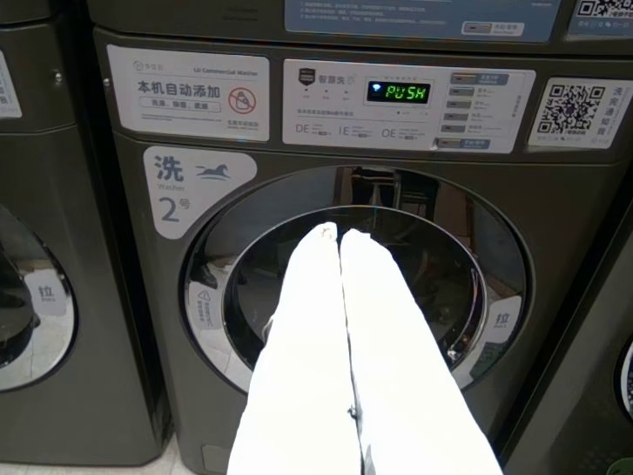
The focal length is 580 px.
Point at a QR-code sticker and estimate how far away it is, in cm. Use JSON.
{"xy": [585, 104], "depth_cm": 65.6}
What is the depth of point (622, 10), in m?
0.584
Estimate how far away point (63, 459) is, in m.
1.298
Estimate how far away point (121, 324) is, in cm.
101.6
